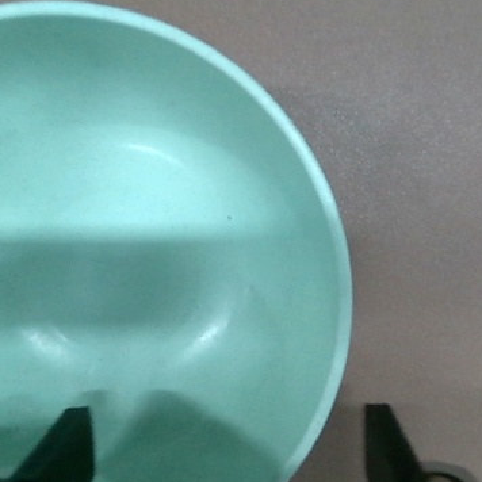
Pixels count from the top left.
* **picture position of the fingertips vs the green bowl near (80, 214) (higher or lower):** lower
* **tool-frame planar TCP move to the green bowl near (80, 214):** 46 mm left and 65 mm up
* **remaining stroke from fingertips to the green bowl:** 7 mm
